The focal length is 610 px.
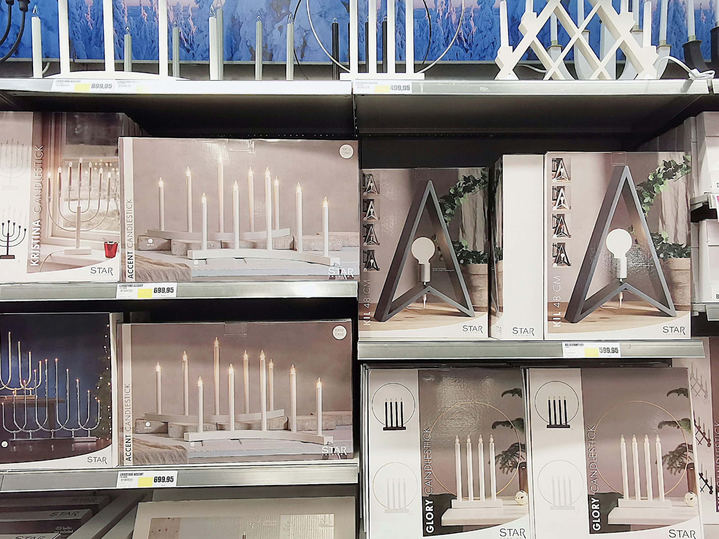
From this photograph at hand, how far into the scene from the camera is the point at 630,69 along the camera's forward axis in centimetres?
173

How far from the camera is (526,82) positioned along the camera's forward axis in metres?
1.53

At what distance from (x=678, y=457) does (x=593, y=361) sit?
39 cm

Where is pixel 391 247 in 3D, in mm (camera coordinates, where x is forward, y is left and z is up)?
(1587, -86, 54)

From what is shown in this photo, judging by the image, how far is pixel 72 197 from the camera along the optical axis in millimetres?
1565

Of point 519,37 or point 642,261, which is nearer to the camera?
point 642,261

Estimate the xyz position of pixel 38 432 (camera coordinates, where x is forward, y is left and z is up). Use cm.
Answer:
(154, 81, -42)

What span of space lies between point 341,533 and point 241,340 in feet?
1.97

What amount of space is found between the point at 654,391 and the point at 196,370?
1.21 meters

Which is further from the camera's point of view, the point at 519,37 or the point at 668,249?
the point at 519,37

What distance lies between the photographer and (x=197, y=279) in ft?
5.03

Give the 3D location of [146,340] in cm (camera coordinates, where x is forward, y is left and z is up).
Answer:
(157, 55, -18)

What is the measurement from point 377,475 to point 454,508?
22 centimetres

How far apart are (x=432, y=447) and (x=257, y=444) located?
45 centimetres

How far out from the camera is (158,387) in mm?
1556

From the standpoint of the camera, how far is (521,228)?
1559 millimetres

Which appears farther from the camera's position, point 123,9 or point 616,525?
point 123,9

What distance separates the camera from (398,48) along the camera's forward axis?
209 centimetres

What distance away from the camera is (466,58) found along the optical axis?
204cm

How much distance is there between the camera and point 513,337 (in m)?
1.55

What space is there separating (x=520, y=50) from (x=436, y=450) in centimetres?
105
